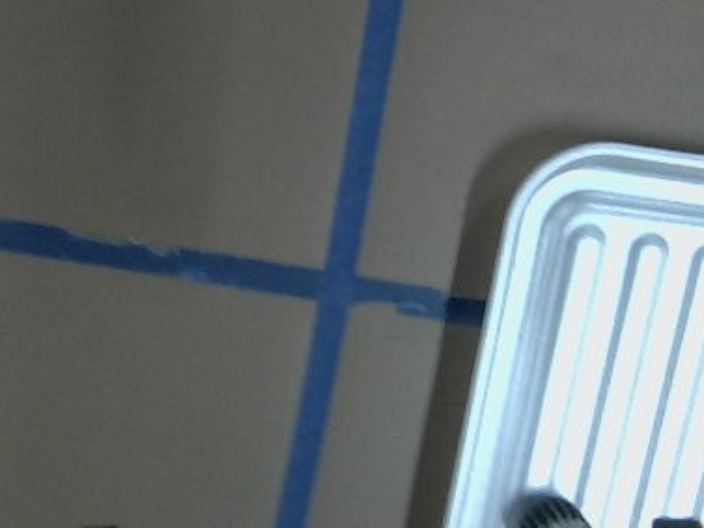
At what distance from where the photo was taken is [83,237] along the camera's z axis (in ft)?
0.838

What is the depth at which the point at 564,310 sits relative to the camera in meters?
0.271

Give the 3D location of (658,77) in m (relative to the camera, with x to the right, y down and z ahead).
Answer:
(0.092, -0.056, 0.262)

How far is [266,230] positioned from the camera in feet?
0.853

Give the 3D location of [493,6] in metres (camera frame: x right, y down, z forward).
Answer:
(0.042, -0.076, 0.254)

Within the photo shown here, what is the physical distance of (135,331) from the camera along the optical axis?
0.860ft

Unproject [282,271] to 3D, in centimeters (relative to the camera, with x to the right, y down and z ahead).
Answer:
(-2.1, 0.2, 26.3)

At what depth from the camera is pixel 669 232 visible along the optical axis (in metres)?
0.270

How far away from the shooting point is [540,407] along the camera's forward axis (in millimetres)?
277

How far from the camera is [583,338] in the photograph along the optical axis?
0.898ft

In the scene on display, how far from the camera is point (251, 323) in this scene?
0.869 feet

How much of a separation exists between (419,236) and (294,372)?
57 millimetres

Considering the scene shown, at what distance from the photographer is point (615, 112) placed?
10.35 inches

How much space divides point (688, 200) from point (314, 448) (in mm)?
138

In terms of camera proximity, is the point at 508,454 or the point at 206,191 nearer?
the point at 206,191

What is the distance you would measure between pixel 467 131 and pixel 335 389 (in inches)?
3.49

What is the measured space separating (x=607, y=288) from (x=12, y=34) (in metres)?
0.193

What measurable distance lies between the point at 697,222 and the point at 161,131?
16.5 cm

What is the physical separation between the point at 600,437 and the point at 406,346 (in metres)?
0.069
